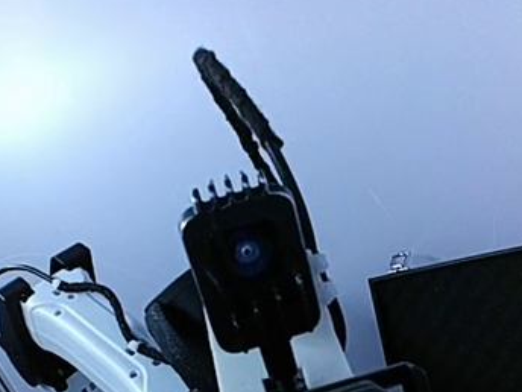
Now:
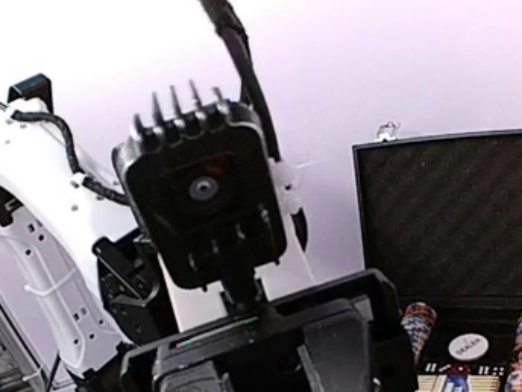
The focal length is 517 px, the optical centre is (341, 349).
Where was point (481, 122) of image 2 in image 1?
[487, 236]
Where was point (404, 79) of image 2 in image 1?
[409, 207]
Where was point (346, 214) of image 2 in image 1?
[370, 342]
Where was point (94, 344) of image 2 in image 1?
out of view
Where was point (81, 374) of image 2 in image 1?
out of view
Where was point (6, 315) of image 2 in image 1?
out of view
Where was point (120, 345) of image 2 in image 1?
out of view
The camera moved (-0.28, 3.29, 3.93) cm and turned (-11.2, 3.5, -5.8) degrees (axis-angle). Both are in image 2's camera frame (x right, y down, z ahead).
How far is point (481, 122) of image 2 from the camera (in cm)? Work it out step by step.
In image 1: (487, 236)
Lens distortion: too large to triangulate
Estimated depth ≈ 66.3 cm
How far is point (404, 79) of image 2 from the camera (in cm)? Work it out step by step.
In image 1: (409, 207)
Lens distortion: too large to triangulate
Estimated depth ≈ 61.9 cm
